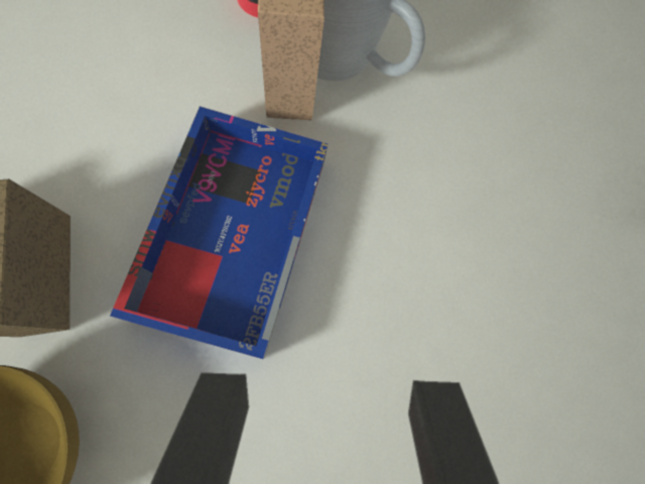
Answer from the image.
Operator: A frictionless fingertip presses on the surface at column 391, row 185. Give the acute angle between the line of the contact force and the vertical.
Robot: 0 degrees
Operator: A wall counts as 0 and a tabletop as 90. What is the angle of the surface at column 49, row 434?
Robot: 90 degrees
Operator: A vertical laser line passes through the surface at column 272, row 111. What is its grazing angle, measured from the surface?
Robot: 0 degrees
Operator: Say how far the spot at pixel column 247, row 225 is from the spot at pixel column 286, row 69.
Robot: 4.6 in
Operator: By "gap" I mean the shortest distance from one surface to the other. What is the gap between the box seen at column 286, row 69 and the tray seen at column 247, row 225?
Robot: 0.9 in
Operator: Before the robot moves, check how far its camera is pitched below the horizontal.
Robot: 74 degrees
